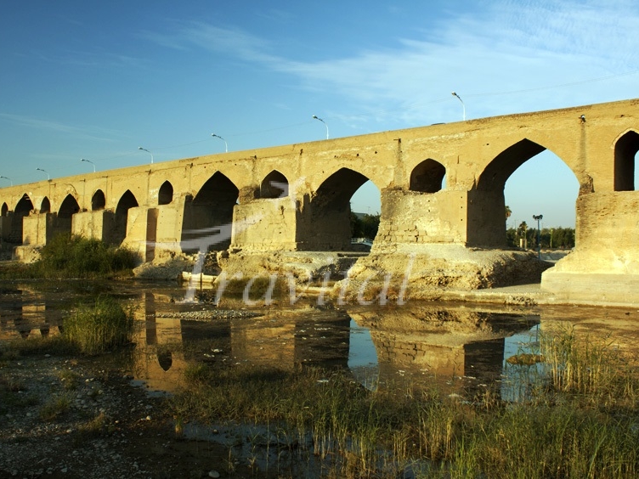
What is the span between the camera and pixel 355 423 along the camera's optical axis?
18.3ft

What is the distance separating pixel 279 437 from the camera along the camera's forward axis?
542 cm

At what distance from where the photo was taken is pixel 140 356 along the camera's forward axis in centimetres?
901

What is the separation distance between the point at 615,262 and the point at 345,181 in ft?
36.1

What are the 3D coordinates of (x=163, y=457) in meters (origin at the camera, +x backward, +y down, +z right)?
(-4.95, 1.75, -1.26)

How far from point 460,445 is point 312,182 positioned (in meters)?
19.6

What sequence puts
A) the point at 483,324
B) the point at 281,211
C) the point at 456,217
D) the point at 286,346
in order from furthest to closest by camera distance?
the point at 281,211 > the point at 456,217 > the point at 483,324 > the point at 286,346

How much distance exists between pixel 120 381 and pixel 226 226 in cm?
2370

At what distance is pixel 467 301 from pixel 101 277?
17523 millimetres

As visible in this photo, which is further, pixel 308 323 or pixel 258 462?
pixel 308 323

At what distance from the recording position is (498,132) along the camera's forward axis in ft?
62.6

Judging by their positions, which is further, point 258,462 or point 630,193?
point 630,193

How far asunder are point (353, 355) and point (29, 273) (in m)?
22.1

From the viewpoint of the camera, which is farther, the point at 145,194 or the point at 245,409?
the point at 145,194

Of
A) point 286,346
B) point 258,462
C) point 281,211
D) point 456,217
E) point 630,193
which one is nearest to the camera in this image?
point 258,462

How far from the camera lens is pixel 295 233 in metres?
23.8

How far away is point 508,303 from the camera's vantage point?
52.5ft

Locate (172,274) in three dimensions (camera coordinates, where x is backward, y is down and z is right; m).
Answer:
(-27.69, 1.59, -6.64)

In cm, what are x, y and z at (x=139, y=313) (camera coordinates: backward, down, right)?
(-1469, 178, -430)

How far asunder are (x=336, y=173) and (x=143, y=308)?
10196 millimetres

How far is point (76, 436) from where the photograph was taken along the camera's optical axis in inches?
210

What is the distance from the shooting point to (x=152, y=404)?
6384mm

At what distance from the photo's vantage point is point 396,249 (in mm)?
20296
